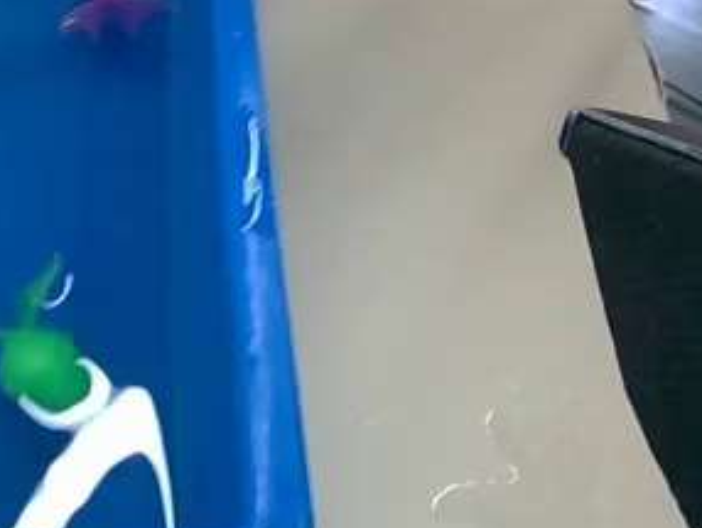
How do the surface at 175,187 and the surface at 18,394 compare, which is closer to the camera?
Answer: the surface at 18,394
the camera and the surface at 261,475 less than 30 centimeters apart? Write 1 for yes and 0 for no.
Answer: 1
I want to know how far the surface at 92,281 is from the camera. (Unit: cm) A rough figure will do.
Answer: 22 centimeters
Need depth of the surface at 67,114 from the camera. (Unit: cm) A rough figure will do.
Answer: 25 centimeters
